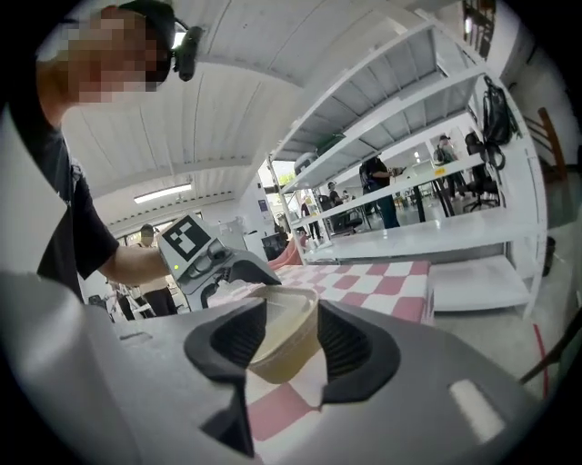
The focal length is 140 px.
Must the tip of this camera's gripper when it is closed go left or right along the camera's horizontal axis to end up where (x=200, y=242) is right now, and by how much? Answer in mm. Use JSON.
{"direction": "left", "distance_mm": 133}

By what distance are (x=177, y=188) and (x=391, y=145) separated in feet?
11.62

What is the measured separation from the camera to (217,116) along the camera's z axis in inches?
61.79

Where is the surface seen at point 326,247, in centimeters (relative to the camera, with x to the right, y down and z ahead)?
(40.0, 17.8, 152.6)

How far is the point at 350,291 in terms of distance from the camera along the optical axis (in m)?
0.36

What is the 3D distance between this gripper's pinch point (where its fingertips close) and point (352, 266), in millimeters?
493

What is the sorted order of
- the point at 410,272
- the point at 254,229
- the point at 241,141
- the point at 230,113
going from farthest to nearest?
the point at 254,229 > the point at 241,141 > the point at 230,113 > the point at 410,272

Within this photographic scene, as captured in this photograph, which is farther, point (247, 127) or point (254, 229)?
point (254, 229)

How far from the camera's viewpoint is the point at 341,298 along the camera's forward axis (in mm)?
346

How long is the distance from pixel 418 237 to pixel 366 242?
47.4cm

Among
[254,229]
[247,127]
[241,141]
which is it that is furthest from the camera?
[254,229]

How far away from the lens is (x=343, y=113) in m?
1.06

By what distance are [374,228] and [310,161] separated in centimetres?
310.8

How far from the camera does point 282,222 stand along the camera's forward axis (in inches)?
222.91

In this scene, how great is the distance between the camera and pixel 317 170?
127.8 cm

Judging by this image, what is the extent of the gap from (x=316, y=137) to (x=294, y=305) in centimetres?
174.9

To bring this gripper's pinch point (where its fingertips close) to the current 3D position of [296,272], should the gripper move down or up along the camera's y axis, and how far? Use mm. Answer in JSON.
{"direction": "down", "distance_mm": 165}

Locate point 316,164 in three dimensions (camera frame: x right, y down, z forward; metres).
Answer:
(0.218, -0.585, 1.111)

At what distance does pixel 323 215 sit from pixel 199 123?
228.4cm

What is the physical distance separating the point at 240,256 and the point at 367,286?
1.140 ft

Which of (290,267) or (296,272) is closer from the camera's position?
(296,272)

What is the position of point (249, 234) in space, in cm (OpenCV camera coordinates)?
(-139.0, 9.5, 440.6)

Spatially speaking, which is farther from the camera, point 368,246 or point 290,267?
point 368,246

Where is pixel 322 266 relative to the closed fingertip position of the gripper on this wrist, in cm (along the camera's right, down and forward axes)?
(15.8, 11.8, 54.9)

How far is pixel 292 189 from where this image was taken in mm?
1619

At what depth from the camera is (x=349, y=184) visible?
692.4cm

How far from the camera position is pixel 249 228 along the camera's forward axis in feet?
15.62
